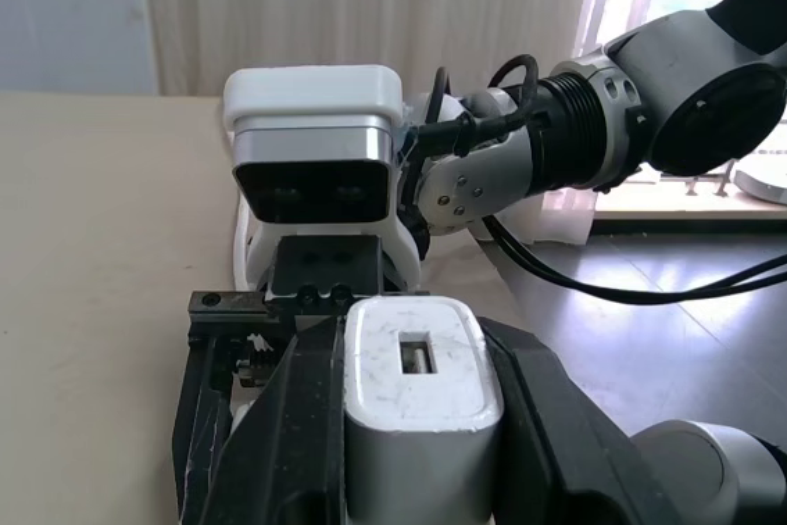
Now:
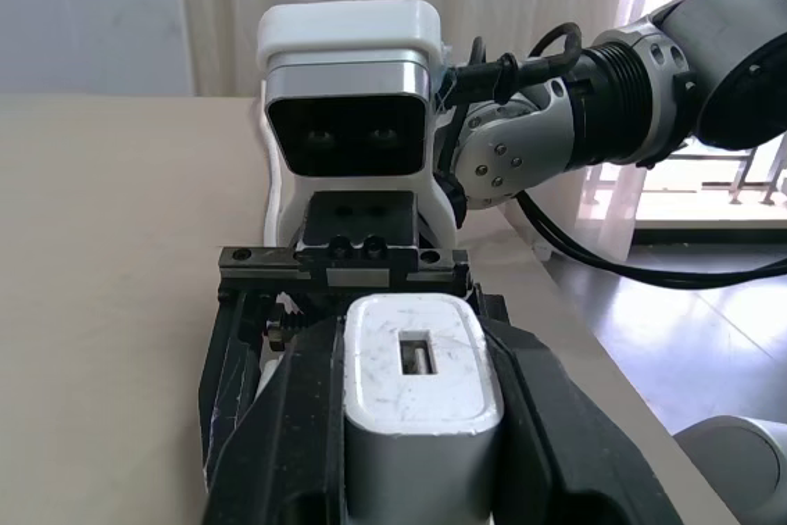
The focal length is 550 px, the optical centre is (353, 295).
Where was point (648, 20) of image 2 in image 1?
[604, 52]
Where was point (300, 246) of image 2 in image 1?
[269, 294]
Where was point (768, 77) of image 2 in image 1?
[713, 112]
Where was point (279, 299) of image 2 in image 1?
[249, 338]
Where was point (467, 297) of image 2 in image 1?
hidden
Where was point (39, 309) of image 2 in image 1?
[6, 339]
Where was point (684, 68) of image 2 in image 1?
[636, 102]
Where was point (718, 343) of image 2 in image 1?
[674, 331]
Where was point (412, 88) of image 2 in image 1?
[376, 153]
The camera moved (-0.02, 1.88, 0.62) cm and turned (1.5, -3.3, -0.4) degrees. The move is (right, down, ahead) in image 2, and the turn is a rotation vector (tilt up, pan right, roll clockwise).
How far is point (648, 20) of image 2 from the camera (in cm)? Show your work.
In image 1: (604, 52)
Lens distortion: small
With the camera's turn undone = (604, 52) rotated by (-1.5, 3.3, 0.4) degrees = (642, 64)
Parallax in y = 64 − 20 = 44 px
Pixels from centre = 64 − 295 = -231 px
Depth = (focal length × move down − pixels from centre × move ahead) ÷ parallax = (550 × 1.88 − (-231) × 0.62) ÷ 44 = (1034 − (-143.22)) ÷ 44 = 1177.22 ÷ 44 = 26.8 cm
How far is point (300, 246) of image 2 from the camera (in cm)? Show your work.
In image 1: (269, 294)
Lens distortion: small
With the camera's turn undone = (269, 294) rotated by (-1.5, 3.3, 0.4) degrees = (301, 308)
Parallax in y = 308 − 246 = 62 px
Pixels from centre = 308 − 295 = 13 px
Depth = (focal length × move down − pixels from centre × move ahead) ÷ parallax = (550 × 1.88 − 13 × 0.62) ÷ 62 = (1034 − 8.06) ÷ 62 = 1025.94 ÷ 62 = 16.5 cm
